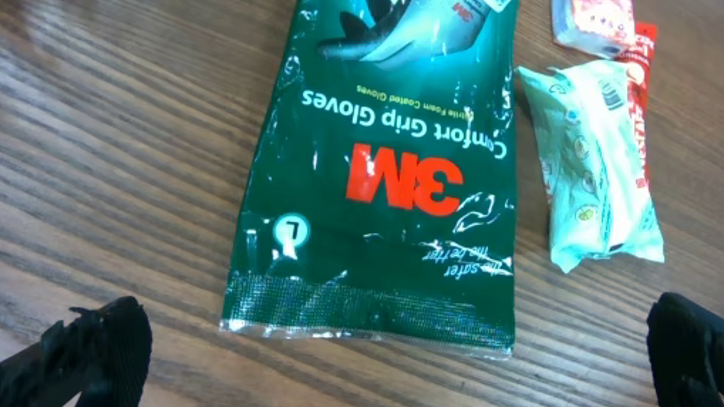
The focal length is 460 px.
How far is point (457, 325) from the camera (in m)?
0.223
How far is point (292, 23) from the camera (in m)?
0.233
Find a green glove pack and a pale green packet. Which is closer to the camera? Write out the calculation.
Green glove pack: at (374, 238), depth ≈ 21.7 cm
Pale green packet: at (602, 208), depth ≈ 24.4 cm
Depths: 21.7 < 24.4
Answer: green glove pack
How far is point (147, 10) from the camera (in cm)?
21.8
